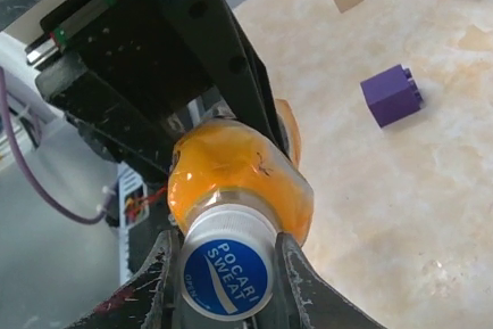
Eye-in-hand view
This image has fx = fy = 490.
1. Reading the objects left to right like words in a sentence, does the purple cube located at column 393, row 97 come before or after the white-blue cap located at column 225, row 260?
After.
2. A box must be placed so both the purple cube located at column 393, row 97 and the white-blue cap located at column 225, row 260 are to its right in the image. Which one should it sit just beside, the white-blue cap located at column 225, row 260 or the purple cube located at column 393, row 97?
The white-blue cap.
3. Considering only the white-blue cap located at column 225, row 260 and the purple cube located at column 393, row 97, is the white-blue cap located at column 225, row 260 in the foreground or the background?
The foreground.
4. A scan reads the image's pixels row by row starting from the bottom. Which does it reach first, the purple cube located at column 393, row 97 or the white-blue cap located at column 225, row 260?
The white-blue cap.
